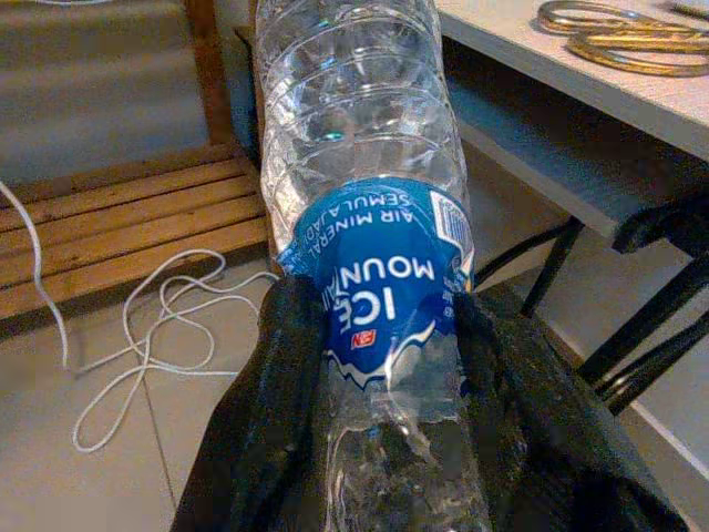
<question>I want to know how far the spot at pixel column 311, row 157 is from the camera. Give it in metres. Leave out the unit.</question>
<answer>0.118</answer>
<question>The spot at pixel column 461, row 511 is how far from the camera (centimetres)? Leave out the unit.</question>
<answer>8.0</answer>
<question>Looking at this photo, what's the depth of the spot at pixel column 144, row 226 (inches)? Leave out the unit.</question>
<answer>36.9</answer>
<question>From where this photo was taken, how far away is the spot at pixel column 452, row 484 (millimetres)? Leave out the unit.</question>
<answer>81</answer>
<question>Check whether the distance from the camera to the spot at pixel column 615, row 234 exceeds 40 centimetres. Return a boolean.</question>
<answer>False</answer>
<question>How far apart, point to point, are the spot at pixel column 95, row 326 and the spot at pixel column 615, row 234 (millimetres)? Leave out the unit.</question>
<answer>950</answer>
